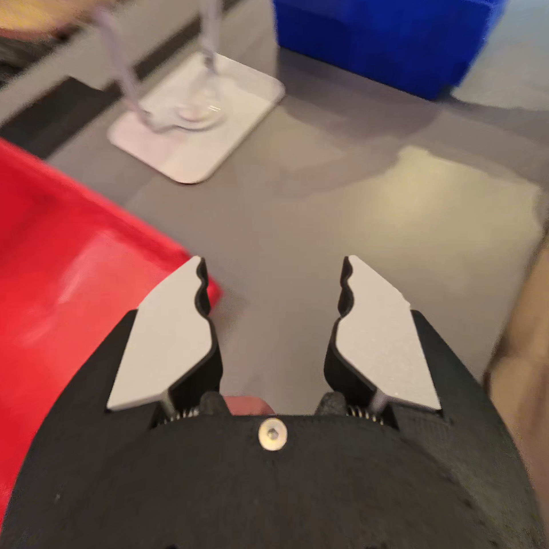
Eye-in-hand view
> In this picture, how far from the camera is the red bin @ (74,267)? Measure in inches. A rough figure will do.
10 inches
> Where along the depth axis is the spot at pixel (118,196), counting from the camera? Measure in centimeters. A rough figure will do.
30 centimeters
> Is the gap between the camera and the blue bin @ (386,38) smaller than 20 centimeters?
Nope
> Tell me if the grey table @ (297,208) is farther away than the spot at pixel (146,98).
Nope
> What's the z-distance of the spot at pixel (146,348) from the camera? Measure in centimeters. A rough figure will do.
7 centimeters
